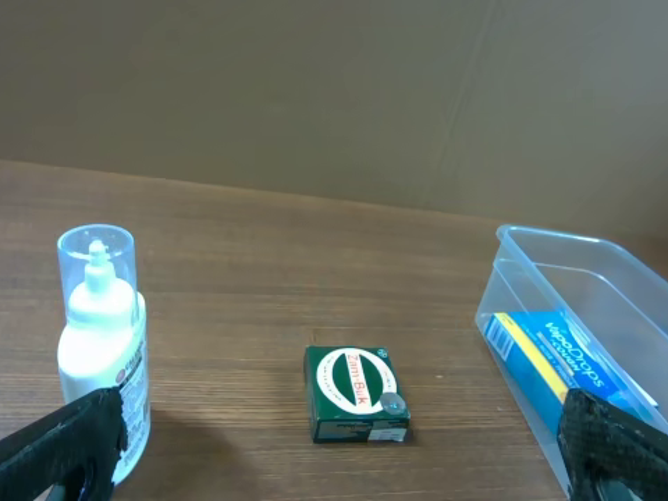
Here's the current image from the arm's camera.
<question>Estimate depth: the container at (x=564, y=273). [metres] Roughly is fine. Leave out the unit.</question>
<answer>0.43</answer>
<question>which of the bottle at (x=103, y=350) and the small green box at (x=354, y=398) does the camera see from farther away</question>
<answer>small green box</answer>
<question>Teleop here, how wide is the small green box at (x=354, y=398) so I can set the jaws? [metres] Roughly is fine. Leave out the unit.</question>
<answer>0.06</answer>
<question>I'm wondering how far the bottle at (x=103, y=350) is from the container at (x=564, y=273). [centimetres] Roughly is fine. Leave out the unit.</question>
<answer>39</answer>
